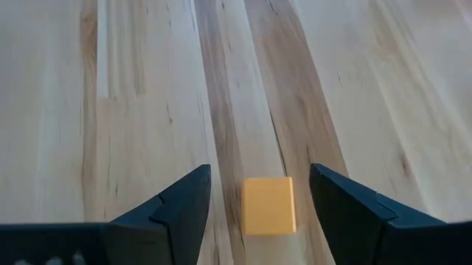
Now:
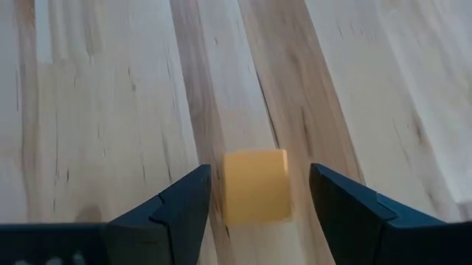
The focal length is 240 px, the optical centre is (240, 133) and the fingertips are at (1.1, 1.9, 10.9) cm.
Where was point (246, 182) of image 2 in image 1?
[260, 203]
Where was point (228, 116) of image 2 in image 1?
[246, 148]
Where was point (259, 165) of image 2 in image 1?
[271, 190]
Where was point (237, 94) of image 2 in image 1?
[253, 129]
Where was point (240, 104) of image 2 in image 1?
[256, 137]
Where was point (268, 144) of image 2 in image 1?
[278, 173]
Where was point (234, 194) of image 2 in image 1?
[250, 212]
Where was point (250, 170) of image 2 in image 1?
[264, 193]
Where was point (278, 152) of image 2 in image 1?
[286, 179]
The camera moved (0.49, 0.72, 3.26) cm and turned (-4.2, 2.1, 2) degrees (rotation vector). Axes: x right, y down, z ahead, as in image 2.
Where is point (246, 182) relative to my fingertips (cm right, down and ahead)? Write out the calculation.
In image 1: (260, 203)
Lens distortion: small
With the camera's turn undone = (260, 203) rotated by (4.2, -2.1, -2) degrees = (253, 184)
Shift in x = 253 - 246 = 7 px, too small to triangulate
Depth by eye ~ 10.2 cm
Right of the camera = (x - centre x) * depth / focal length = (246 - 240) * 10.2 / 240 = 0.3 cm
Down from the camera = (y - centre y) * depth / focal length = (182 - 133) * 10.2 / 240 = 2.1 cm
From the fingertips = (right, down, depth) - fingertips = (0.3, 2.1, 10.2) - (1.1, 1.9, 10.9) = (-0.8, 0.2, -0.7) cm
Between the fingers? yes
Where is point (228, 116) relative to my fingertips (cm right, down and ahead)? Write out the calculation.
In image 1: (246, 148)
Lens distortion: small
With the camera's turn undone = (246, 148) rotated by (4.2, -2.1, -2) degrees = (237, 130)
Shift in y = 130 - 116 = 14 px
Pixels from centre = 130 - 133 = -3 px
Depth = (focal length * move down - pixels from centre * move ahead) / shift = (240 * 0.72 - (-3) * 3.26) / 14 = (172.8 - (-9.78)) / 14 = 182.58 / 14 = 13.0 cm
Right of the camera = (x - centre x) * depth / focal length = (228 - 240) * 13.0 / 240 = -0.7 cm
Down from the camera = (y - centre y) * depth / focal length = (116 - 133) * 13.0 / 240 = -0.9 cm
From the fingertips = (right, down, depth) - fingertips = (-0.7, -0.9, 13.0) - (1.1, 1.9, 10.9) = (-1.8, -2.8, 2.1) cm
Between the fingers? no
